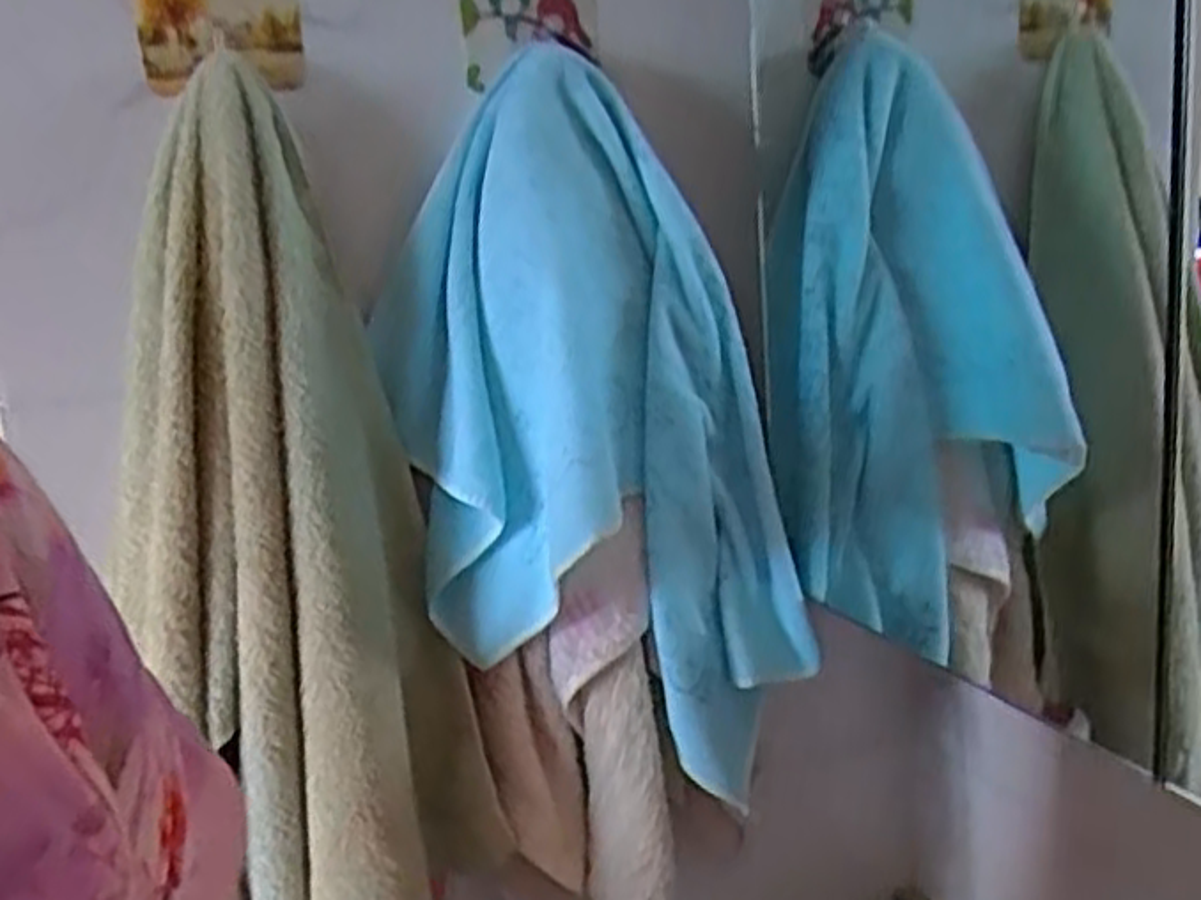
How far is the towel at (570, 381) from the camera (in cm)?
61.3
